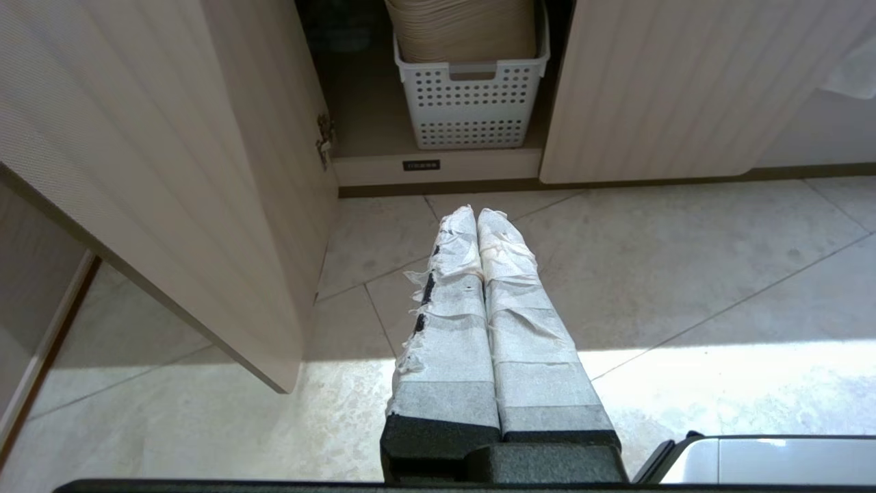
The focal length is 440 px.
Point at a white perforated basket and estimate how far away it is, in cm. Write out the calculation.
Location: (469, 111)
Opposite edges: (407, 98), (540, 79)
Size in the image = sqrt((540 - 407)^2 + (98 - 79)^2) = 134 px
Actual size ≈ 23.6 cm
Depth = focal length * actual size / size in the image = 440 * 23.6 / 134 = 77.5 cm
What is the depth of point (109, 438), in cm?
69.3
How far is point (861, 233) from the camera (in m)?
0.83
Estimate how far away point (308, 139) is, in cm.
71.0
